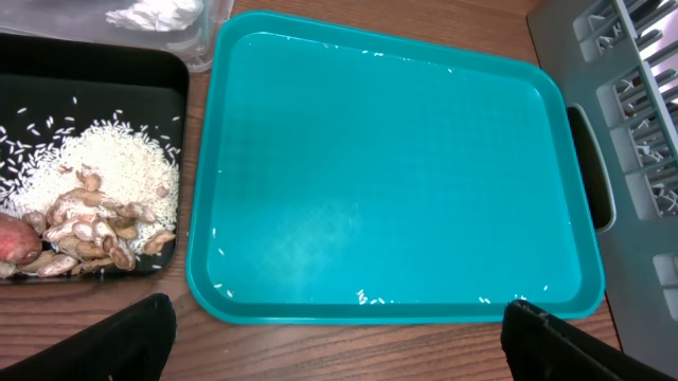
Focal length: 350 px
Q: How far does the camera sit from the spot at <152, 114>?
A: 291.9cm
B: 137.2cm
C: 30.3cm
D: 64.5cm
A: C
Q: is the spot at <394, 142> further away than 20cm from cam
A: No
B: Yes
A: B
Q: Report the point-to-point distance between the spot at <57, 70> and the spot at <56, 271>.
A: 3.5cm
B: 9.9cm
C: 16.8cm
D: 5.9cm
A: C
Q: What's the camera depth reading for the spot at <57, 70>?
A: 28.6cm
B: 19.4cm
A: A
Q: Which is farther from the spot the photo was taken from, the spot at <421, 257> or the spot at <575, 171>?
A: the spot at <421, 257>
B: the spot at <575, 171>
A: B
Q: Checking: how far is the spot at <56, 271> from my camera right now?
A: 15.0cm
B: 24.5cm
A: B
